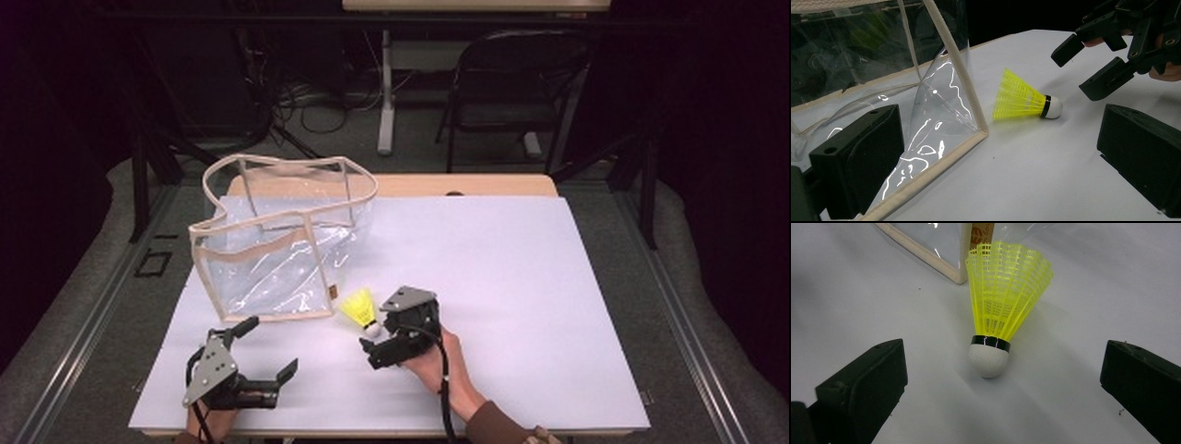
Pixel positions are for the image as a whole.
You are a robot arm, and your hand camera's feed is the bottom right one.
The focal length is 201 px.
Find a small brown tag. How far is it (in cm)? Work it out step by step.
Position in the image: (982, 234)
Endpoints: (971, 236), (991, 236)
Size in pixels = 991 - 971 = 20 px
Real size: about 1.6 cm
Distance = focal length * real size / size in pixels = 201 * 1.6 / 20 = 16.1 cm
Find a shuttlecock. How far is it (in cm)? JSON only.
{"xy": [1000, 315], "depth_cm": 12.5}
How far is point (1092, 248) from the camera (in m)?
0.213
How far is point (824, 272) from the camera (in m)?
0.196
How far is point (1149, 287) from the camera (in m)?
0.183
